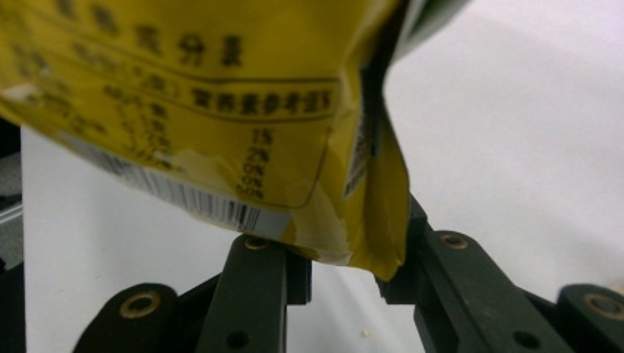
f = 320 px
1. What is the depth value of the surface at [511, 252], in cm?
13.7 centimeters.
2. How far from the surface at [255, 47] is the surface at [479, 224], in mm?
143 millimeters.
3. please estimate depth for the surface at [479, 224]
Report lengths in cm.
14.7 centimeters.
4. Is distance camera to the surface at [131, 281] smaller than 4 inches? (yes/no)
No.
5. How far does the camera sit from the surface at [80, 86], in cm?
4.2 centimeters.
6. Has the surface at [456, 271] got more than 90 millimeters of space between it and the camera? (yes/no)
No.
